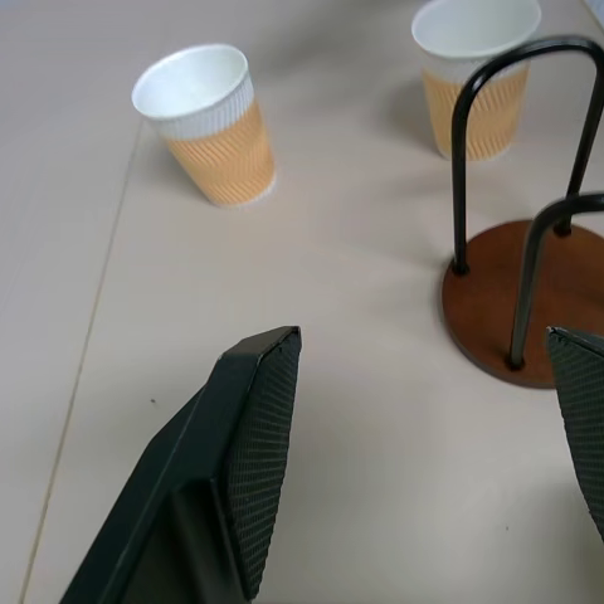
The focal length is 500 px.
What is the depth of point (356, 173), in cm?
34.5
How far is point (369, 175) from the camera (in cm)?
34.2
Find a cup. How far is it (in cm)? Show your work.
Pixel: (195, 95)
Endpoints: (181, 51), (223, 205)
Size in pixels = √((223 - 181)² + (205 - 51)²) = 160 px
Actual size ≈ 10.4 cm
Depth = focal length · actual size / size in pixels = 500 · 10.4 / 160 = 32.5 cm
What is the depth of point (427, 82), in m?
0.29
